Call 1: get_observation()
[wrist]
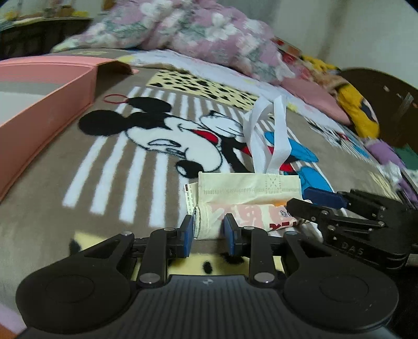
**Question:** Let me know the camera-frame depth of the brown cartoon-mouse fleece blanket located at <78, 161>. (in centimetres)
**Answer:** The brown cartoon-mouse fleece blanket located at <78, 161> lies at roughly 15.5 centimeters from the camera.

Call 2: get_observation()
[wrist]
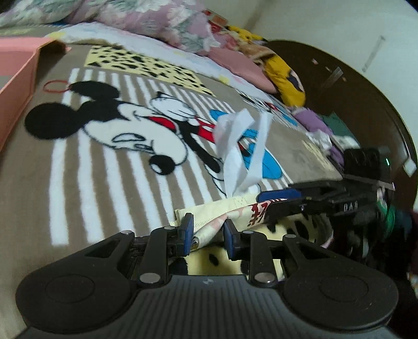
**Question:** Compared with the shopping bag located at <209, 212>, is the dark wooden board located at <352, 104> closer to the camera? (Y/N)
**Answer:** N

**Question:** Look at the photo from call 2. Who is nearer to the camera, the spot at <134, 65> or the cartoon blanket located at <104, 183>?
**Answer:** Between the spot at <134, 65> and the cartoon blanket located at <104, 183>, the lens is nearest to the cartoon blanket located at <104, 183>.

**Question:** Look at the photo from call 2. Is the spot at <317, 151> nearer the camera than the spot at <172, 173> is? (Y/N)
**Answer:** N

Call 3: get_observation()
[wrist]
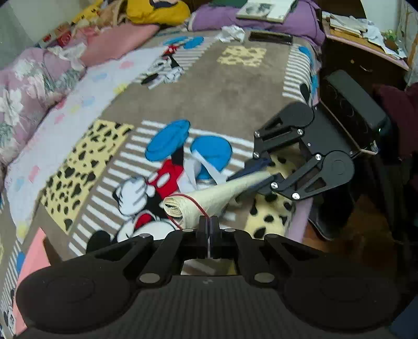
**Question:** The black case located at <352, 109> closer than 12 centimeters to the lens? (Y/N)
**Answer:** N

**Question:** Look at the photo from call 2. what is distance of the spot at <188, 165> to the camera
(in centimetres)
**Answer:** The z-distance from the camera to the spot at <188, 165> is 20.8 centimeters.

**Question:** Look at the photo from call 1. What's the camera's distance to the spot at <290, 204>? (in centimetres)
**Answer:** The depth at the spot at <290, 204> is 19.3 centimeters.

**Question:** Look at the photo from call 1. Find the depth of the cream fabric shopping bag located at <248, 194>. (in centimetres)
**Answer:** From where the picture was taken, the cream fabric shopping bag located at <248, 194> is about 18.5 centimeters away.

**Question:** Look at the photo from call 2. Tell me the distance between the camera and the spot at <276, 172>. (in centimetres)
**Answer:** From where the picture was taken, the spot at <276, 172> is about 31.5 centimeters away.

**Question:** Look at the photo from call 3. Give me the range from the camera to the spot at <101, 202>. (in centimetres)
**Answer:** The spot at <101, 202> lies at roughly 35.9 centimeters from the camera.

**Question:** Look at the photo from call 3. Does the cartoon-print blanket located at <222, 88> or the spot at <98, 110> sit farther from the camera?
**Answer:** Comparing the cartoon-print blanket located at <222, 88> with the spot at <98, 110>, the object at greater depth is the spot at <98, 110>.

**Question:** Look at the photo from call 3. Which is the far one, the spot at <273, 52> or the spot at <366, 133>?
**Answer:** Between the spot at <366, 133> and the spot at <273, 52>, the one that lies farther from the camera is the spot at <273, 52>.

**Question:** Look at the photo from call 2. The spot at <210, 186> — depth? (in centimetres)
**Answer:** The camera is separated from the spot at <210, 186> by 20.5 centimeters.

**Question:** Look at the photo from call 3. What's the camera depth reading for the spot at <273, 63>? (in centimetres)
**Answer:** The spot at <273, 63> appears at a camera distance of 48.6 centimeters.

